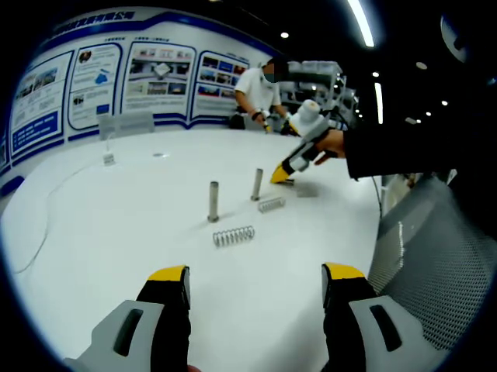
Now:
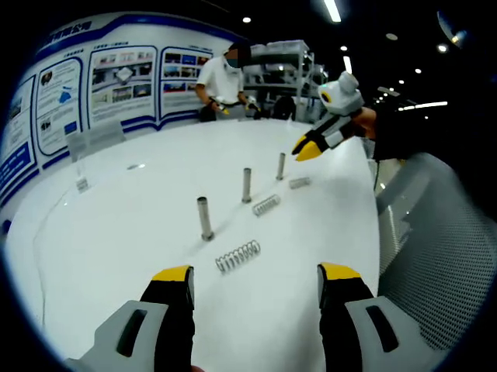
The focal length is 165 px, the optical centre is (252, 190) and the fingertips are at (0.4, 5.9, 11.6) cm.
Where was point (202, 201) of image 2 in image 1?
[214, 185]
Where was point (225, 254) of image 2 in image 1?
[223, 231]
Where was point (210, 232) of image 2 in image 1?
[216, 215]
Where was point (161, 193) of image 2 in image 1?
[180, 179]
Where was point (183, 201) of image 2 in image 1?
[198, 188]
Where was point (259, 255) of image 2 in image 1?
[254, 241]
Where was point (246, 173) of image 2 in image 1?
[258, 174]
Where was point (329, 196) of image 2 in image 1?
[332, 207]
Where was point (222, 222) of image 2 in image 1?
[228, 212]
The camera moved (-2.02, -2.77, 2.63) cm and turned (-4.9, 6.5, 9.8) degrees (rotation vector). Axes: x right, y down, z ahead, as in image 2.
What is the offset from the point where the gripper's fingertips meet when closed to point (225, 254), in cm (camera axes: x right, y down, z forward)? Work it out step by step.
Match in image 1: (223, 231)
Lens distortion: small
Corrected for the turn = (223, 231) rotated by (4.9, -6.5, -9.8) degrees = (210, 223)
Parallax in y = 223 − 254 = -31 px
Pixels from centre = 223 − 190 = 33 px
Depth = (focal length × move down − pixels from centre × move ahead) / parallax = (165 × (-2.77) − 33 × 2.63) / (-31) = (-457.05 − 86.79) / (-31) = -543.84 / (-31) = 17.5 cm
Right of the camera ≈ -3.1 cm
Down from the camera ≈ 7.2 cm
From the fingertips = (right, down, depth) − fingertips = (-3.1, 7.2, 17.5) − (0.4, 5.9, 11.6) = (-3.5, 1.3, 5.9) cm
Between the fingers? no
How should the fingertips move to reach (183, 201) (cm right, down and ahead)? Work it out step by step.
Match in image 1: (198, 188)
Lens distortion: small
Corrected for the turn = (198, 188) rotated by (4.9, -6.5, -9.8) degrees = (176, 185)
Parallax in y = 185 − 201 = -16 px
Pixels from centre = 185 − 190 = -5 px
Depth = (focal length × move down − pixels from centre × move ahead) / parallax = (165 × (-2.77) − (-5) × 2.63) / (-16) = (-457.05 − (-13.15)) / (-16) = -443.9 / (-16) = 27.7 cm
Right of the camera ≈ -12.4 cm
Down from the camera ≈ 1.9 cm
From the fingertips = (right, down, depth) − fingertips = (-12.4, 1.9, 27.7) − (0.4, 5.9, 11.6) = (-12.8, -4.0, 16.1) cm
Between the fingers? no
